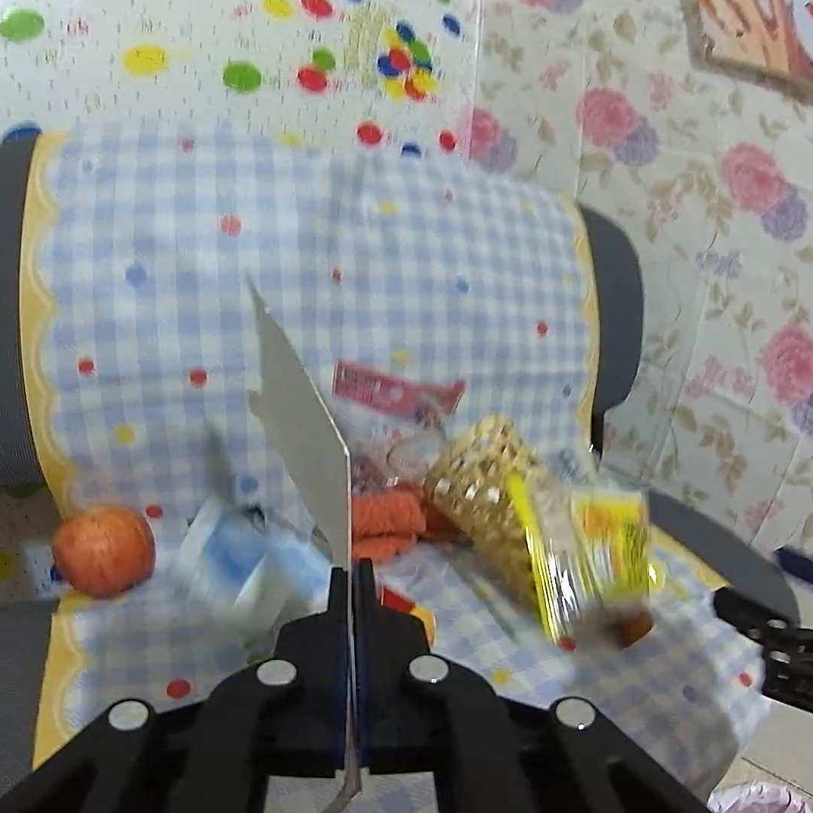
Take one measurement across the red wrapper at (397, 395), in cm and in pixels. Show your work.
Physical span ≈ 8.9 cm
Opposite edges: (332, 385), (456, 405)
Span in the image = √((456 − 332)² + (405 − 385)²) = 126 px
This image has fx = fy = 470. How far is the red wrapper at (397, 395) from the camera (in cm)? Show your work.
Depth = focal length × physical span / span in the image = 470 × 8.9 / 126 = 33.2 cm
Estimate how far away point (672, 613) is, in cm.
32.0
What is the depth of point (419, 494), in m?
0.369
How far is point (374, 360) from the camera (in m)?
0.391
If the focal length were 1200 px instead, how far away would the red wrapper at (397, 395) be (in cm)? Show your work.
Depth = focal length × physical span / span in the image = 1200 × 8.9 / 126 = 84.8 cm
